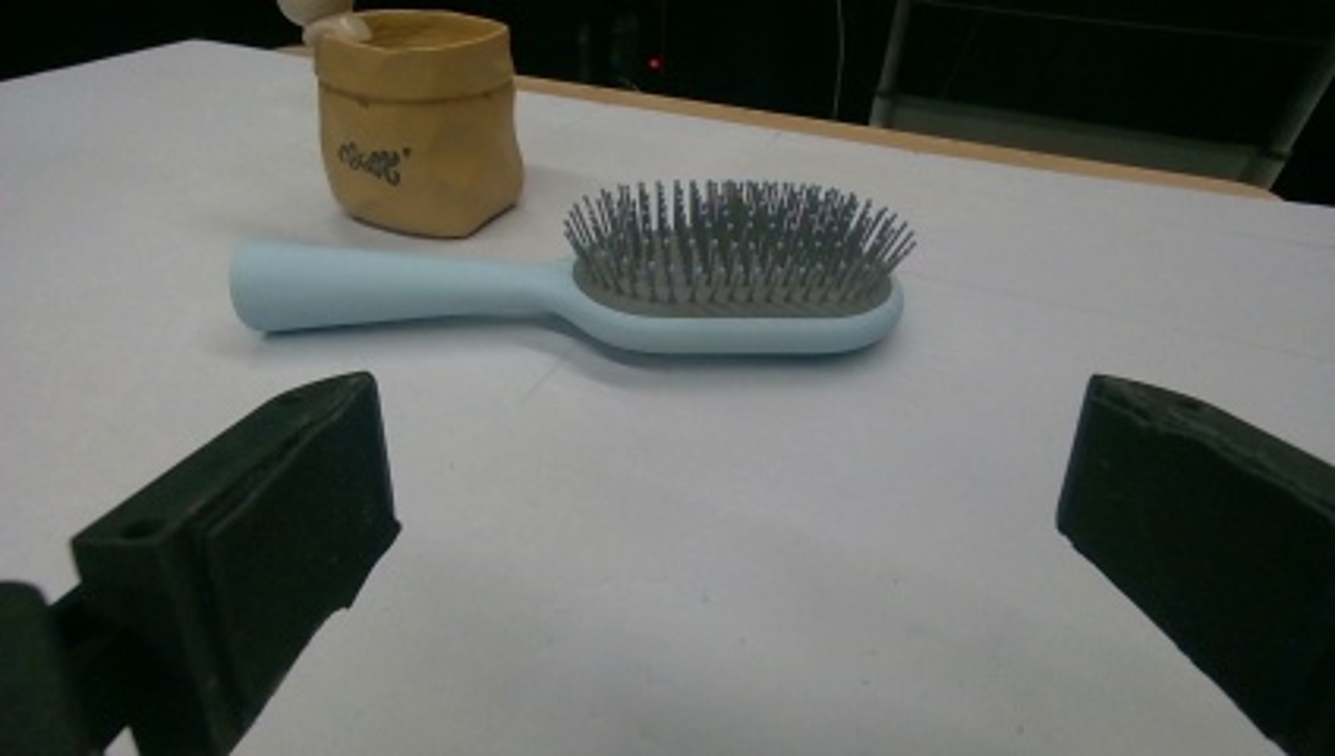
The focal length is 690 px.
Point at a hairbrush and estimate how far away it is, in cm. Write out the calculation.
Position in the image: (735, 266)
Edge pixels: (234, 267), (895, 267)
Size in pixels = 895 - 234 = 661 px
True size ~ 21.3 cm
Distance = focal length * true size / size in pixels = 690 * 21.3 / 661 = 22.2 cm
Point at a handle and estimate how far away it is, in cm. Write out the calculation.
Position in the image: (303, 288)
Edge pixels: (231, 286), (549, 286)
Size in pixels = 549 - 231 = 318 px
True size ~ 10.0 cm
Distance = focal length * true size / size in pixels = 690 * 10.0 / 318 = 21.7 cm
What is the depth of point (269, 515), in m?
0.063
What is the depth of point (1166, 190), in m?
0.342
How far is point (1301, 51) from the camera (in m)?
1.216
